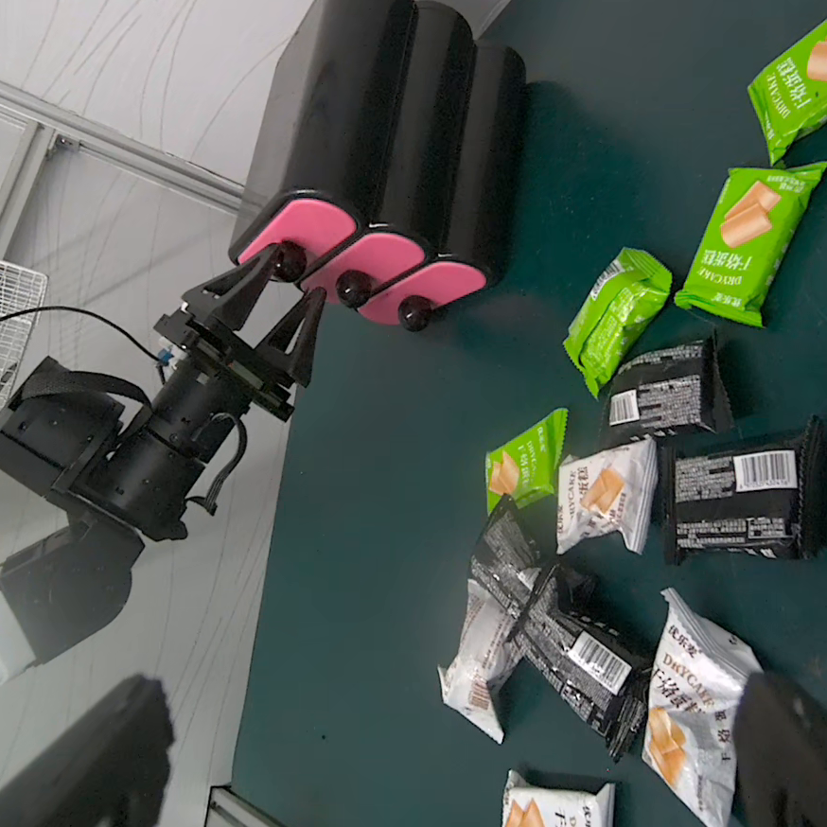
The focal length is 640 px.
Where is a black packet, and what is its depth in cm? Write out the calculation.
Position in the image: (662, 398)
Edges: (603, 409), (721, 382)
Apparent size = √((721 − 603)² + (409 − 382)²) = 121 px
Actual size ≈ 6.4 cm
Distance = focal length × actual size ÷ apparent size = 640 × 6.4 ÷ 121 = 33.9 cm
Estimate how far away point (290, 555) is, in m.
0.729
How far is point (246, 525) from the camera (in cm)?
88.5
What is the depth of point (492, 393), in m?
0.483
